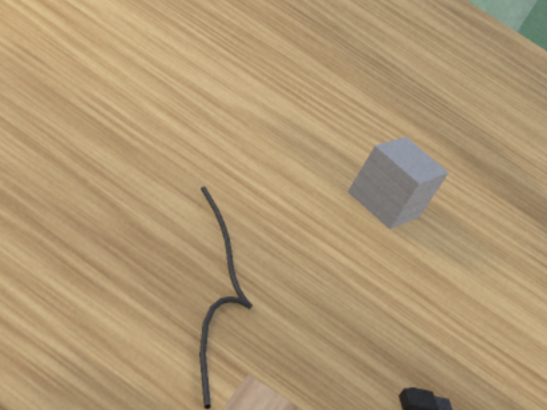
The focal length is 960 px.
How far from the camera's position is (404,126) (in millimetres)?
820

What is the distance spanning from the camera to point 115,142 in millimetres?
620

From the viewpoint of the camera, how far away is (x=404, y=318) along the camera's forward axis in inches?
23.68

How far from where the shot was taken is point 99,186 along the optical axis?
57.6cm

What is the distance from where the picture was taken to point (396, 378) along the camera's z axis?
55.1 cm

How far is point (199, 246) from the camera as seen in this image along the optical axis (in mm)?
571

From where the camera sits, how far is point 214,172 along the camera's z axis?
2.101ft

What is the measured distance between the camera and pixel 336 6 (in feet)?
3.179

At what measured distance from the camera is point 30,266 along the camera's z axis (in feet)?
1.634
